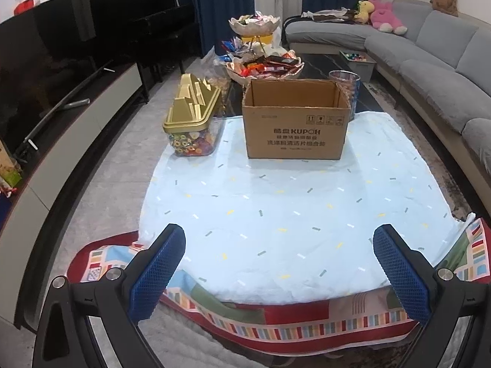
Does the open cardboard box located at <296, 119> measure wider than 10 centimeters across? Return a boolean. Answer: True
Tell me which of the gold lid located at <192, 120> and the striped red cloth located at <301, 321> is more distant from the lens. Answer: The gold lid.
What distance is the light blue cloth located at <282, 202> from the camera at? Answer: About 47.9 centimeters.
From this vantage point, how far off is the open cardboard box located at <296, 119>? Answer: About 48.8 centimeters.
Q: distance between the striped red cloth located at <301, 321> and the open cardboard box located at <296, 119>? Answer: About 43.6 centimeters.
